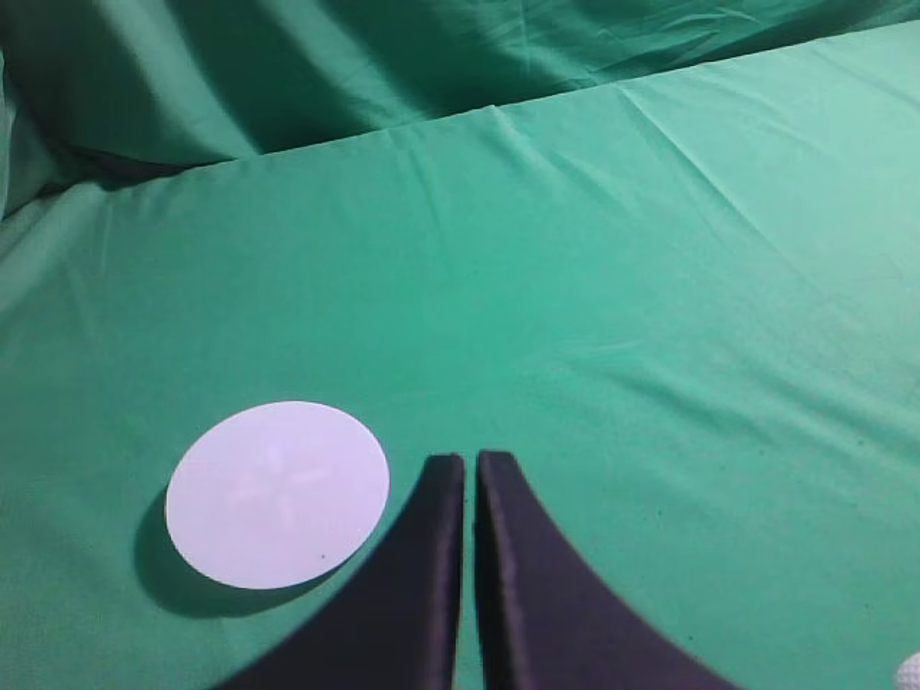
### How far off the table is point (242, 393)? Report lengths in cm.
0.0

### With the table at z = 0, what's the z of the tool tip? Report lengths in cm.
22.1

